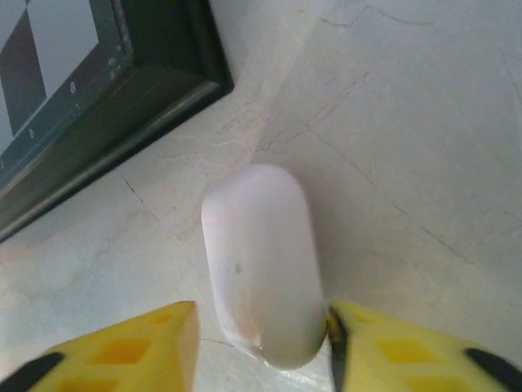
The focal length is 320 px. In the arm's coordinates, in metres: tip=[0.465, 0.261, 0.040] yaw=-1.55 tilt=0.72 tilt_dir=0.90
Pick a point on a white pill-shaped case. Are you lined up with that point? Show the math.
White pill-shaped case: pixel (259, 261)
Where the gripper would land if lowered vertically: (262, 318)
Error right in the picture ≈ 0.002 m
Error up in the picture ≈ 0.018 m
Picture right, in the arm's axes = (cos(yaw), sin(yaw)) = (cos(-1.55), sin(-1.55)) = (0.021, -1.000)
Picture up, in the arm's axes = (-sin(yaw), cos(yaw)) = (1.000, 0.021)
Move = error right · picture right + error up · picture up = 0.002 · (0.021, -1.000) + 0.018 · (1.000, 0.021) = (0.018, -0.002) m
Goal = tip + move = (0.465, 0.261) + (0.018, -0.002) = (0.483, 0.259) m
Distance to move = √(0.018² + (-0.002)²) = 0.018 m
Lined up (within 0.02 m)? 0.018 < 0.02, so yes
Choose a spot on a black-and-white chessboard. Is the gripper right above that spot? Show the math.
Black-and-white chessboard: pixel (81, 98)
Where the gripper would land if lowered vertically: (262, 318)
Error right in the picture ≈ -0.060 m
Error up in the picture ≈ 0.069 m
Picture right, in the arm's axes = (cos(yaw), sin(yaw)) = (cos(-1.55), sin(-1.55)) = (0.021, -1.000)
Picture up, in the arm's axes = (-sin(yaw), cos(yaw)) = (1.000, 0.021)
Move = error right · picture right + error up · picture up = -0.060 · (0.021, -1.000) + 0.069 · (1.000, 0.021) = (0.068, 0.061) m
Goal = tip + move = (0.465, 0.261) + (0.068, 0.061) = (0.533, 0.322) m
Distance to move = √(0.068² + 0.061²) = 0.091 m
Lined up (within 0.02 m)? 0.091 ≥ 0.02, so no
